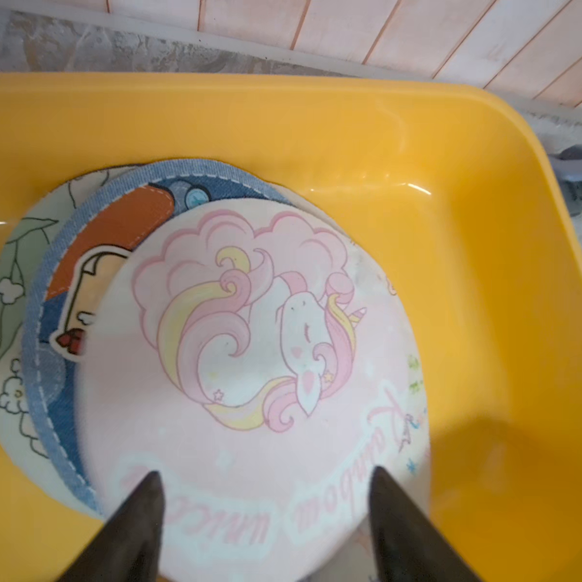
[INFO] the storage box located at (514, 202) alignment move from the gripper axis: Right by 15.3 cm; up by 4.5 cm
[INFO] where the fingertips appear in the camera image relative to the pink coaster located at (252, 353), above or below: Below
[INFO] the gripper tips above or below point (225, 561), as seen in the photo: Above
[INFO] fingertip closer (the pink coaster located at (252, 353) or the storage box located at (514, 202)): The pink coaster
